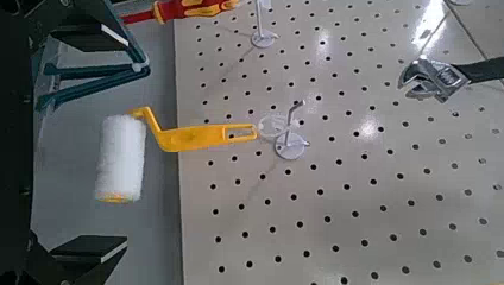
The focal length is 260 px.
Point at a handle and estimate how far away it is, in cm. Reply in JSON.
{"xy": [482, 71], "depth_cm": 22.4}
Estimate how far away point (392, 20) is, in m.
0.36
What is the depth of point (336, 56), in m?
0.34
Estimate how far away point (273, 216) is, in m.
0.27
